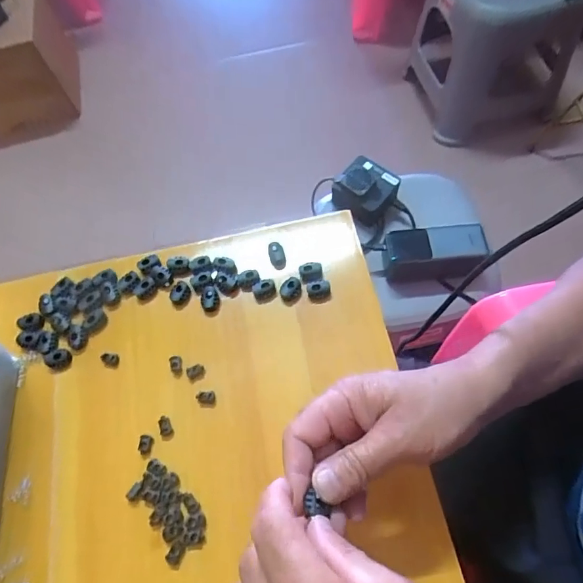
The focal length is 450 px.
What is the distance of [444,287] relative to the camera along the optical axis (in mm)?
631

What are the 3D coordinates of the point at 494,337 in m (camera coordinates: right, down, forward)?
(0.137, 0.031, 0.306)

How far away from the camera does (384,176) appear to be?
655 millimetres

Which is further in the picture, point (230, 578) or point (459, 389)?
point (230, 578)

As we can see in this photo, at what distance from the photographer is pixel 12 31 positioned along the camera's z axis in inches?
43.23

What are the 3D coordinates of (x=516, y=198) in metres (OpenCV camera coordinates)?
(0.559, -0.231, 1.127)

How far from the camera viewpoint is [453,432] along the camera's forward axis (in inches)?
10.19

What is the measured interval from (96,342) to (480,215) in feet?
3.295

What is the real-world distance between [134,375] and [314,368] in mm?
161

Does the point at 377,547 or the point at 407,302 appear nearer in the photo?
the point at 377,547

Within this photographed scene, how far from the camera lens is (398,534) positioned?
0.336 metres

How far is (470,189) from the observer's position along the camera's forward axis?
109.8 cm

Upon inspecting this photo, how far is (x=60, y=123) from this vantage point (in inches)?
47.37

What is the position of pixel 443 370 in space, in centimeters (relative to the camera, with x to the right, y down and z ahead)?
(9.6, 5.0, 28.5)

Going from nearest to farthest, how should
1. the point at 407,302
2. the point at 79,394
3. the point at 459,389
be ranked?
1. the point at 459,389
2. the point at 79,394
3. the point at 407,302

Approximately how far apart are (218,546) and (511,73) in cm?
109.3

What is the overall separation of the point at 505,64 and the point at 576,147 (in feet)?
0.850

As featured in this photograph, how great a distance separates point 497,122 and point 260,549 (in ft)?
3.766

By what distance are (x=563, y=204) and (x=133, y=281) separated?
1109 millimetres

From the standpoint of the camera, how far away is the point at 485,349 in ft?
0.974

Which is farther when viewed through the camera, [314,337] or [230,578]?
[314,337]

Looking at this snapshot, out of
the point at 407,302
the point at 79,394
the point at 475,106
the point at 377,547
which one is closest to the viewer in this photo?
the point at 377,547

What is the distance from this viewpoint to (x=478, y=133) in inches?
43.32
